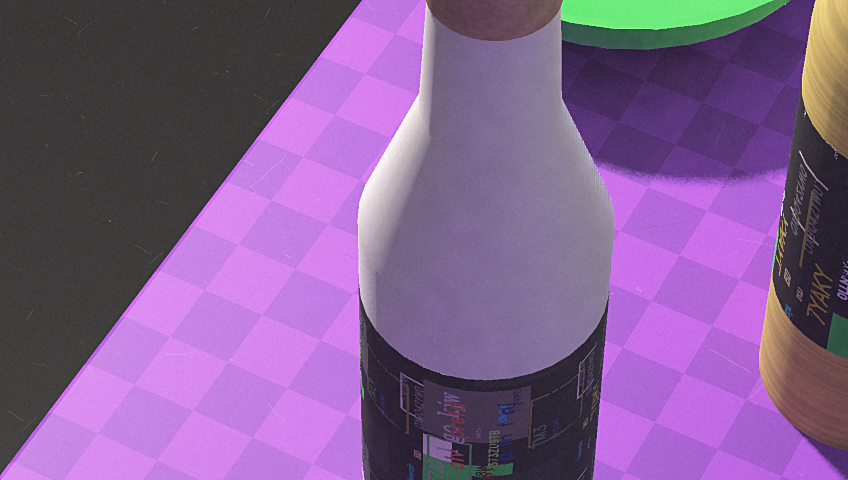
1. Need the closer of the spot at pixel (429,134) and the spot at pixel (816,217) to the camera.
the spot at pixel (429,134)
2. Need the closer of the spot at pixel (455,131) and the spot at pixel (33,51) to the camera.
the spot at pixel (455,131)
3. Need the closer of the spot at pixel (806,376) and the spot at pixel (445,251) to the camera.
the spot at pixel (445,251)
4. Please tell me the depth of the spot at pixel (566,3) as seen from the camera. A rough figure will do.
907 mm
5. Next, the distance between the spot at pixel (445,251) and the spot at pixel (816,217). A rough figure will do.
134 mm
